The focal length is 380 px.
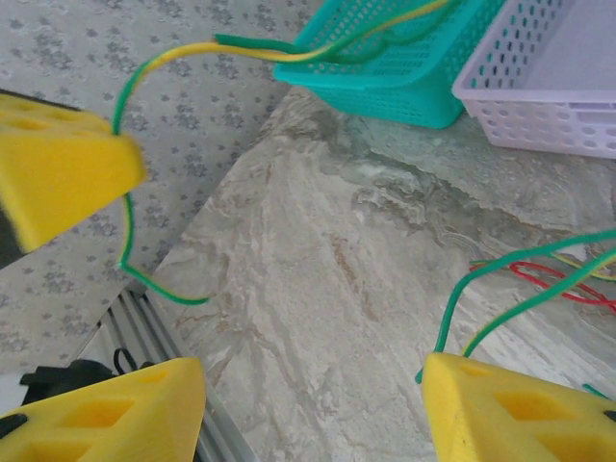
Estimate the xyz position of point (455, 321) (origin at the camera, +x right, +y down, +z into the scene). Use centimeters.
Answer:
(11.7, 7.2, 29.9)

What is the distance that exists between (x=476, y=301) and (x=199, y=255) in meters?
0.413

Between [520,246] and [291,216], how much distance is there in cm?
27.5

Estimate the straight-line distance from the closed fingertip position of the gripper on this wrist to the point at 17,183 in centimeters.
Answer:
9.3

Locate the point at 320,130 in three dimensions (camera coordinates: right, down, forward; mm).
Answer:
(16, -149, 554)

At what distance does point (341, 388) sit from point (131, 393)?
283 mm

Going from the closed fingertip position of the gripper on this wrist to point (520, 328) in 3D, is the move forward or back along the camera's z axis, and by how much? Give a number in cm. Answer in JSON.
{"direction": "forward", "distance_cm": 17.5}

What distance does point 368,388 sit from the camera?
0.314m

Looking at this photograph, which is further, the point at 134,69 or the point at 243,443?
the point at 134,69

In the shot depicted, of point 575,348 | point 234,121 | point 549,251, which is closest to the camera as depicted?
point 575,348

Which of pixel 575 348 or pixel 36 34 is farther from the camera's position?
pixel 36 34

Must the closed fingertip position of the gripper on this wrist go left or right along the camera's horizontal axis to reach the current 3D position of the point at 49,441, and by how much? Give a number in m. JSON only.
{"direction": "left", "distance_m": 0.042}

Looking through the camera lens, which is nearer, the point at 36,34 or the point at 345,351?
the point at 345,351

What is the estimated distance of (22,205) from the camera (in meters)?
0.102

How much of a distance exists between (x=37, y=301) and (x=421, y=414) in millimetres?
612

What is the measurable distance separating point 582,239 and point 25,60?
66.8 centimetres

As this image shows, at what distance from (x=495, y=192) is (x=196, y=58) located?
1.732ft

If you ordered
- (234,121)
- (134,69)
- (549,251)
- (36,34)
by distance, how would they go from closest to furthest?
1. (549,251)
2. (36,34)
3. (134,69)
4. (234,121)

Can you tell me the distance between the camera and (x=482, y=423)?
6.4 centimetres

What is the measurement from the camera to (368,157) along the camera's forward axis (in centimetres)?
46.1

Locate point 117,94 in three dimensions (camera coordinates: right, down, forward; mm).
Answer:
(-296, -212, 577)

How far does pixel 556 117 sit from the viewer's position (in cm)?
27.3

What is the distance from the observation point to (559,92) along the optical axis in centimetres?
25.0

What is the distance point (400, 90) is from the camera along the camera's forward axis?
0.337 metres

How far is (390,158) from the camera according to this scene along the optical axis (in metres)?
0.436

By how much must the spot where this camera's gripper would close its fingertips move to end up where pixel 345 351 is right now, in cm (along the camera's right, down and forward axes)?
(3.2, 7.5, 25.0)

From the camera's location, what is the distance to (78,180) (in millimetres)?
110
